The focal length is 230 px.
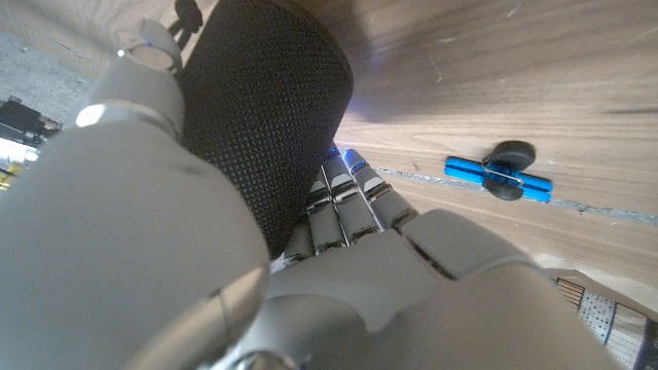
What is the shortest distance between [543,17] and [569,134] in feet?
0.256

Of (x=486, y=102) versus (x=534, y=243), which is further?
(x=534, y=243)

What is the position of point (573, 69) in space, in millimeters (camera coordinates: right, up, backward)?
(103, 46, -95)

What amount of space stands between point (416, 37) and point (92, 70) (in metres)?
0.701

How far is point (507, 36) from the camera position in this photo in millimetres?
94

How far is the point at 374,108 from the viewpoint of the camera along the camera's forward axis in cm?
18.4

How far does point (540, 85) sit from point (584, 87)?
15 mm

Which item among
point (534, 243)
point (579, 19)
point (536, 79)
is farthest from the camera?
point (534, 243)

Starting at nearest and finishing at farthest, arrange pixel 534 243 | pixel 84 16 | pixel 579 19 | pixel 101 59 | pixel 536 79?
pixel 579 19, pixel 536 79, pixel 84 16, pixel 534 243, pixel 101 59

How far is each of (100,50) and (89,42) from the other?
0.017 metres

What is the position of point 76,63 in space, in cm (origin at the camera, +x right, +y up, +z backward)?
(-53.4, 25.2, -49.8)

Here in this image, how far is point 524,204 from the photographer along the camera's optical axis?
9.05 inches

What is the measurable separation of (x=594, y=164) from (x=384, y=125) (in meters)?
0.134

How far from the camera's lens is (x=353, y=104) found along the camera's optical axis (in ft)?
0.628

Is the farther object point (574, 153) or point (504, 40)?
point (574, 153)

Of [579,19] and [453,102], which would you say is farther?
[453,102]

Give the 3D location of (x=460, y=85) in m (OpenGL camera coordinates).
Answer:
(0.075, 0.053, -0.127)

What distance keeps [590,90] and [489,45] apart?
0.048 m

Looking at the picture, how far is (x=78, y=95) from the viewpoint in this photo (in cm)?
61.1

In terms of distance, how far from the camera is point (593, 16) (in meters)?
0.077

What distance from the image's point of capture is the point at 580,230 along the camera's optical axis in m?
0.235

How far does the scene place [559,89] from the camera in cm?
10.6

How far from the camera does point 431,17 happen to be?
0.099m
